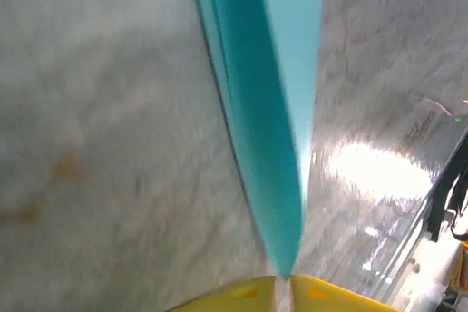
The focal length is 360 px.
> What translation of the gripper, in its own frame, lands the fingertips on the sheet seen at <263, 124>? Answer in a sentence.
Getting the fingertips onto the sheet seen at <263, 124> requires moving 4 millimeters left, 47 millimeters up and 0 millimeters back.
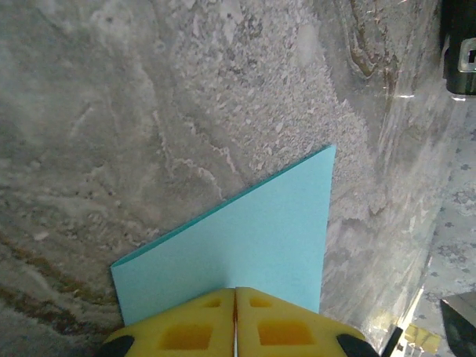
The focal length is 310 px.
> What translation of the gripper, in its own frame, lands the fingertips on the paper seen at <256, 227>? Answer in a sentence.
Getting the fingertips onto the paper seen at <256, 227> requires moving 7 millimeters right, 19 millimeters up and 13 millimeters forward.
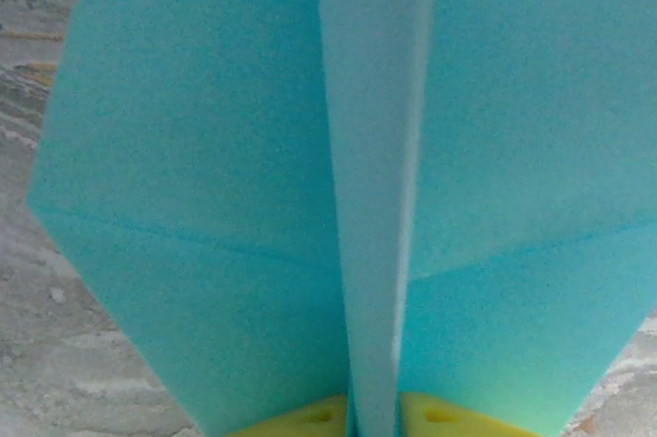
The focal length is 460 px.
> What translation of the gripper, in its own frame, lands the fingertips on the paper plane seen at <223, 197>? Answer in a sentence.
Getting the fingertips onto the paper plane seen at <223, 197> requires moving 21 millimeters left, 51 millimeters up and 11 millimeters back.
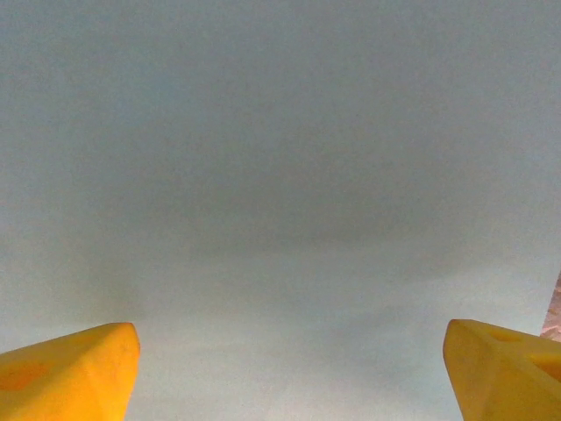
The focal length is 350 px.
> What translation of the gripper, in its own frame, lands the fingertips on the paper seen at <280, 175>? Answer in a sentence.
Getting the fingertips onto the paper seen at <280, 175> requires moving 2 millimeters left, 42 millimeters up and 14 millimeters forward.
